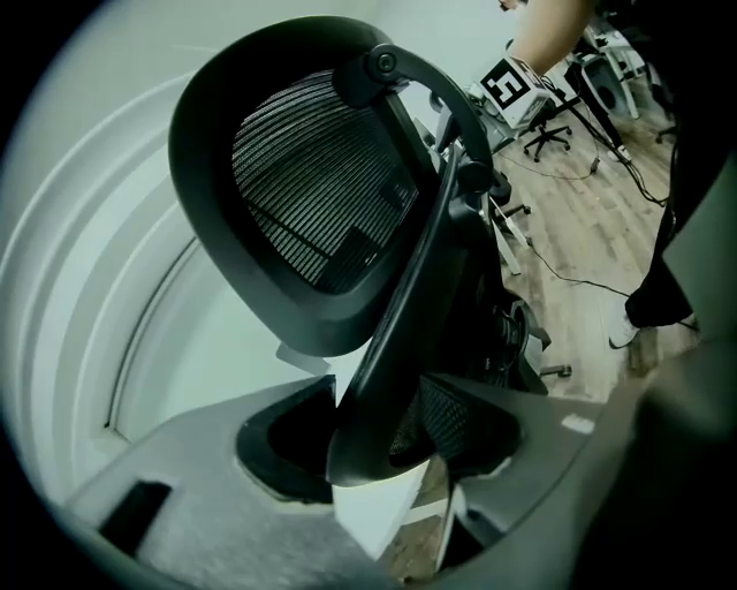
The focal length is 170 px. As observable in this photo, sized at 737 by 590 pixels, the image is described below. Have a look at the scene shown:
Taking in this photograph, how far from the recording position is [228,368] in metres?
0.728

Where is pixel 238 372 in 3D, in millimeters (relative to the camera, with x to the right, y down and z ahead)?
(-716, 430, 752)

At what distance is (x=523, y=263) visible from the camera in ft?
3.186

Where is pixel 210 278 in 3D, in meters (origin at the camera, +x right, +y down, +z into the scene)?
(-0.909, -0.082, 0.766)

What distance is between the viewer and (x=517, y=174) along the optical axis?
1372 millimetres

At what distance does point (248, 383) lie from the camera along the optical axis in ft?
2.503

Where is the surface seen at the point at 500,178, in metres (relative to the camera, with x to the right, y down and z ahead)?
(0.877, -0.789, 0.902)

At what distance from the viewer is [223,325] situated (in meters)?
0.764

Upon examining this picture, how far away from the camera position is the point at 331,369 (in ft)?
2.396

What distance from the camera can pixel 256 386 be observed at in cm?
78.0

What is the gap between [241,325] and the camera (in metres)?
0.814

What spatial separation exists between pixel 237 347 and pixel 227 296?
286 mm

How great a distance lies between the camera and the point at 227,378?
2.334 feet
